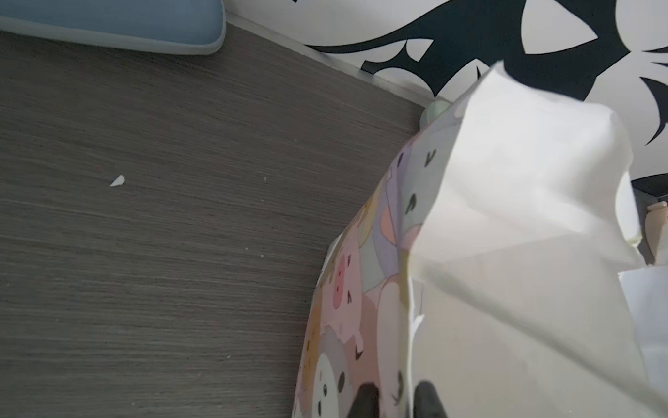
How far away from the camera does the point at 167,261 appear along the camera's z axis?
29.9cm

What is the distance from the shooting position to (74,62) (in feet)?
1.059

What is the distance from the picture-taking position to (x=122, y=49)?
12.67 inches

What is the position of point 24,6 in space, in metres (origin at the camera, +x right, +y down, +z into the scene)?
(-0.222, -0.139, 0.291)

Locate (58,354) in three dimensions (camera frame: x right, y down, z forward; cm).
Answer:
(-18.6, 9.5, 26.4)

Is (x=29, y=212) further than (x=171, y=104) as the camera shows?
No

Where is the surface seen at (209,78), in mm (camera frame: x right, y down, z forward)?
(-119, -121, 357)

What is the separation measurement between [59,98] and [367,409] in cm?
34.8

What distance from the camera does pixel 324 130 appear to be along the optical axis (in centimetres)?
38.3

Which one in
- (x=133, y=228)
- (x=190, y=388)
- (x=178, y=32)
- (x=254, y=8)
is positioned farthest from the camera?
(x=254, y=8)

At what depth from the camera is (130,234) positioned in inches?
11.70

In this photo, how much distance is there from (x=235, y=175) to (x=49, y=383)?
0.188 meters

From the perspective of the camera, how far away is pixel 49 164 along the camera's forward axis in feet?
0.973

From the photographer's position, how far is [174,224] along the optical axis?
309 mm

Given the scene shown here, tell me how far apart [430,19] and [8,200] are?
41.3 centimetres

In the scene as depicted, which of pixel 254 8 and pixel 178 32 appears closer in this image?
pixel 178 32

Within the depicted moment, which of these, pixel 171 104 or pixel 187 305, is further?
pixel 171 104

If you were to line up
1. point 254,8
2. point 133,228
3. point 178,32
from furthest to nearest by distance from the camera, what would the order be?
1. point 254,8
2. point 178,32
3. point 133,228

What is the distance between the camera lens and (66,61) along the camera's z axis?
0.321 m

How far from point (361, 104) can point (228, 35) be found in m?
0.156

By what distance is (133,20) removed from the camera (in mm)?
313

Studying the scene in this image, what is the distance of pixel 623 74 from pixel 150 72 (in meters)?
0.570

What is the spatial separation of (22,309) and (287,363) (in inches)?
7.29
